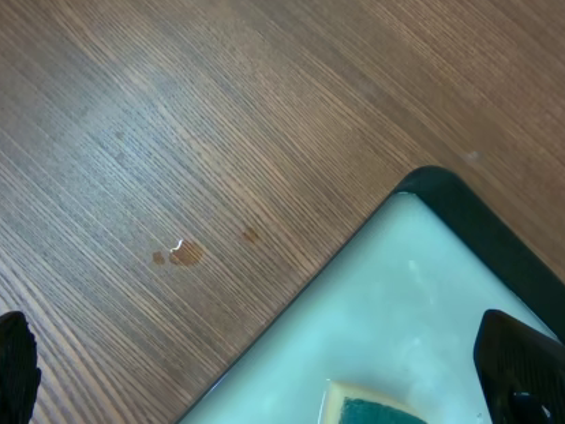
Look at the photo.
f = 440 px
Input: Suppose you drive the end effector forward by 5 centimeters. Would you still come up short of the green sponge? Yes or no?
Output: Yes
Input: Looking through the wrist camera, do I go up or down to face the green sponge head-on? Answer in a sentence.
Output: Aiming the end effector at the green sponge requires, in the camera image, a move down.
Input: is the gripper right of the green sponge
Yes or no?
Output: No
